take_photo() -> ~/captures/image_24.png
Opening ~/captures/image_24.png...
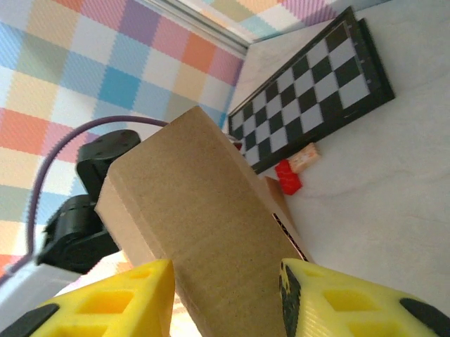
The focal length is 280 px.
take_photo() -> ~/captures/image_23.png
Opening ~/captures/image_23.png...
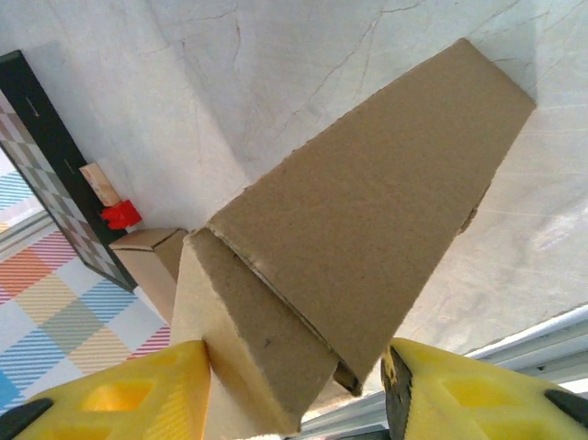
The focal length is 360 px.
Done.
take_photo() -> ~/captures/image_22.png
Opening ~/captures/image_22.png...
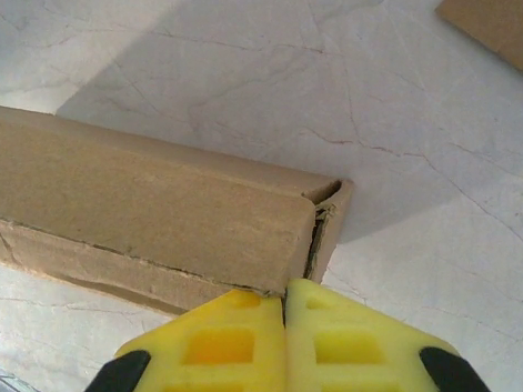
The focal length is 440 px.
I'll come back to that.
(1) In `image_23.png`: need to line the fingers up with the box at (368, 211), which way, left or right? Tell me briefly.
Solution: The box at (368, 211)? right.
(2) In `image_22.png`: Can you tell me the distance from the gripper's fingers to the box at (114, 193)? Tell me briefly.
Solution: Around 5.3 cm to the box at (114, 193).
